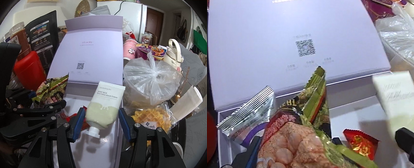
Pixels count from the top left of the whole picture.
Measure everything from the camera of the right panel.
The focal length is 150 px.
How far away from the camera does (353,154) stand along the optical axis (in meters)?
0.070

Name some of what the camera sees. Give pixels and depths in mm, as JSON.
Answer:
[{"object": "open lilac gift box", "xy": [357, 111], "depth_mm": 203}, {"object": "small red packet", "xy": [362, 146], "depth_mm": 145}, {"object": "silver sachet", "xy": [247, 116], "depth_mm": 125}]

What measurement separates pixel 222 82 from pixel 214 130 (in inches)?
2.83

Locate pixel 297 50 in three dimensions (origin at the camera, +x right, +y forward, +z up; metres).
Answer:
(-0.013, 0.161, 0.037)

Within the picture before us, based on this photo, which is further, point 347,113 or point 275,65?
point 347,113

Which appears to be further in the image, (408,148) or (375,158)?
(375,158)

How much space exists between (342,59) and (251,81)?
10.3 cm

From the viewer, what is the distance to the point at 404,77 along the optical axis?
0.142 meters

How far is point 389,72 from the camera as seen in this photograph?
0.598 ft

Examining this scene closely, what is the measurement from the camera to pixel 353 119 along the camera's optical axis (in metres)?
0.196

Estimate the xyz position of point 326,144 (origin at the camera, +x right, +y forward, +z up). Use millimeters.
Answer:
(8, 68, -29)

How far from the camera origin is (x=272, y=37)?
159mm

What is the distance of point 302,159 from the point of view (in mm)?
60

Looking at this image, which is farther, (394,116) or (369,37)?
(369,37)

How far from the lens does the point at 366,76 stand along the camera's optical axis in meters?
0.174

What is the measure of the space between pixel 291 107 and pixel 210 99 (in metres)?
0.187

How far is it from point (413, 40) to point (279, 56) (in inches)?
7.19

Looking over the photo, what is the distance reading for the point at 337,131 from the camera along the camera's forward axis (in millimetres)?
183
